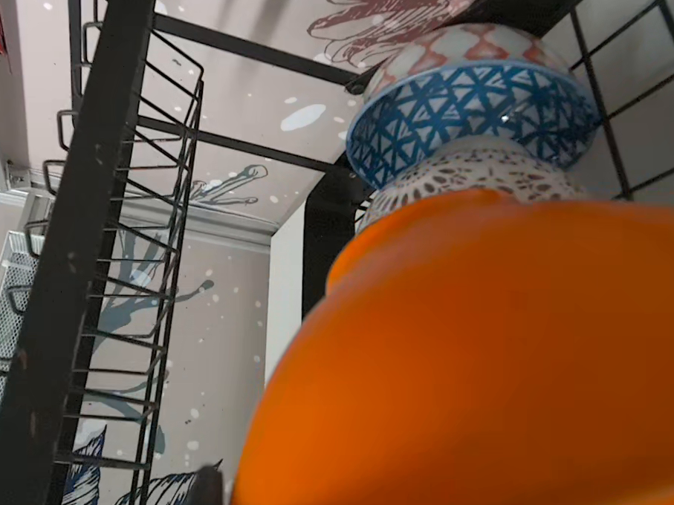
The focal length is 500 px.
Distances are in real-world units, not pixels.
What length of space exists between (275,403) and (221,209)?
72.1cm

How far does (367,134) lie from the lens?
26.3 cm

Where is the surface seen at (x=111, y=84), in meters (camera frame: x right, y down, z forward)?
(-0.090, -0.063, 0.183)

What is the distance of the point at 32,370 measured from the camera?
137mm

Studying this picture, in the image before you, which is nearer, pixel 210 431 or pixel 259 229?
pixel 210 431

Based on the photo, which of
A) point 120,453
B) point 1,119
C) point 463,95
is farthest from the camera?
point 120,453

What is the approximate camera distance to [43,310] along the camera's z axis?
14.4 centimetres

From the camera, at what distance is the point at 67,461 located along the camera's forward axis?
141 millimetres

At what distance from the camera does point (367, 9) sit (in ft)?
1.463

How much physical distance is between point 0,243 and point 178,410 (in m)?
0.338

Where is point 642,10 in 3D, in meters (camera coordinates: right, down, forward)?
(0.131, -0.101, 0.242)

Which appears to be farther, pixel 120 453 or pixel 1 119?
pixel 120 453

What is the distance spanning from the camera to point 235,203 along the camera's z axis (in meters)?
0.756

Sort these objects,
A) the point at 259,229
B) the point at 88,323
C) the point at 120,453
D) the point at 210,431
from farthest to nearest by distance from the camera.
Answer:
the point at 259,229 → the point at 210,431 → the point at 120,453 → the point at 88,323

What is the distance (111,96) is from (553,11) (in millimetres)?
227

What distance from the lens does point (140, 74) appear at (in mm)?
198

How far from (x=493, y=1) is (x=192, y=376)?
0.608 m

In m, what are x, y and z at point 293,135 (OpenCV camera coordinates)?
(-0.057, -0.136, 0.608)

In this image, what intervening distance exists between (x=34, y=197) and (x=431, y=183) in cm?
64.6

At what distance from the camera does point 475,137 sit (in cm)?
23.9

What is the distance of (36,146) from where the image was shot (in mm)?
613

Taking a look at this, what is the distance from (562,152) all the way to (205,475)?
0.220 m
